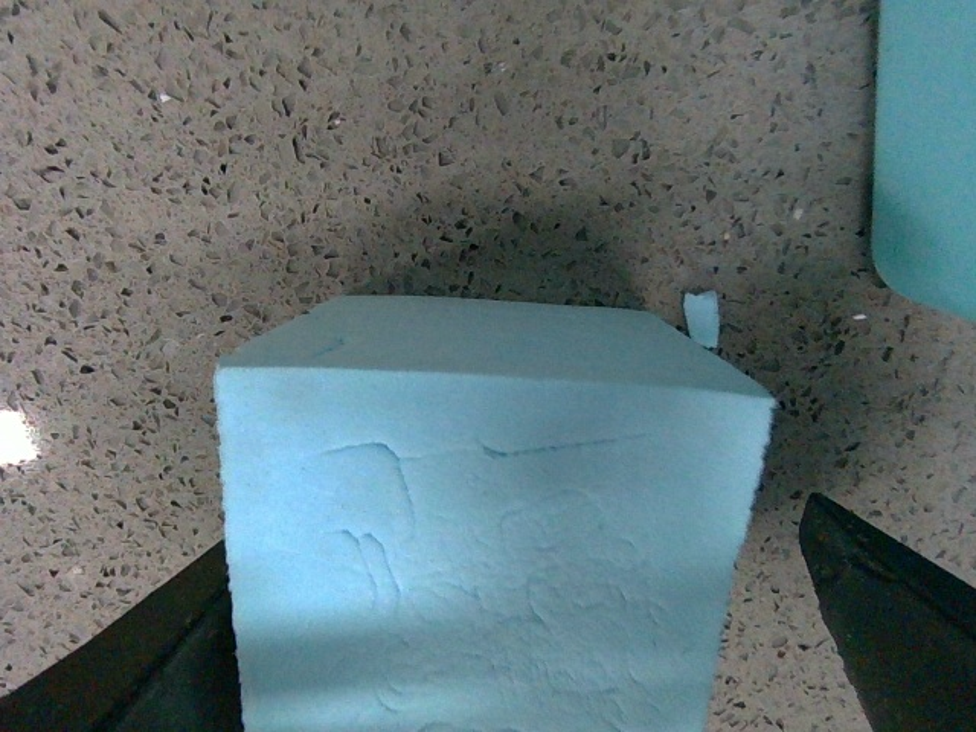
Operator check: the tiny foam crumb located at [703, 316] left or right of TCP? Right
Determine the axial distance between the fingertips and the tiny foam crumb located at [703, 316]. 1.1 inches
